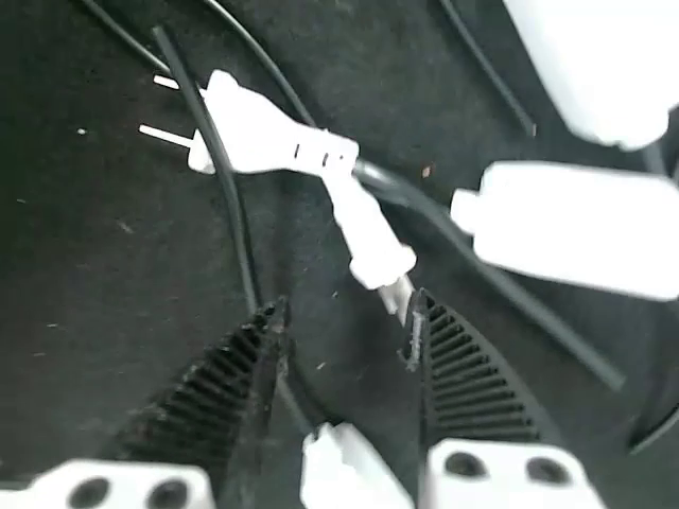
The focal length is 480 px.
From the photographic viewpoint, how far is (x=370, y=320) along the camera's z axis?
6.22 inches

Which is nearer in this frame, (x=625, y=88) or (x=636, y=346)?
(x=625, y=88)

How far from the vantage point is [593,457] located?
0.607 feet

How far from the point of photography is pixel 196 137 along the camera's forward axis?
0.428 feet

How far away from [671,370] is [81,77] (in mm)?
209

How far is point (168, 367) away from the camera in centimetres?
16.3

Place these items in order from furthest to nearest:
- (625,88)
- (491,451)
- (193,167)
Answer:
(193,167), (625,88), (491,451)

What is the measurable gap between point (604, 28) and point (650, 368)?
12.3cm

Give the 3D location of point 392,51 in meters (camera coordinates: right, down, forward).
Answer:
(0.015, -0.051, 0.126)

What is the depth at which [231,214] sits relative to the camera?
14.2 centimetres

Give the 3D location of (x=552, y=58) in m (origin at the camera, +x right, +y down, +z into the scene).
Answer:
(0.050, -0.043, 0.111)

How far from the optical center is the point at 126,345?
6.27 inches

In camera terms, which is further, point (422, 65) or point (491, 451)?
point (422, 65)

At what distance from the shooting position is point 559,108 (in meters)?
0.122

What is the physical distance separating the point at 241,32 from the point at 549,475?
0.380ft

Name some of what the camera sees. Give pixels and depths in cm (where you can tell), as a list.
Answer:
- black cloth (85, 265): 14.7 cm
- black cable (228, 202)
- slender white plug (371, 239): 12.7 cm
- white block (578, 228): 12.0 cm

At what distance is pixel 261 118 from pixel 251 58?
0.015 m

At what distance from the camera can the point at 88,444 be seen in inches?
6.93
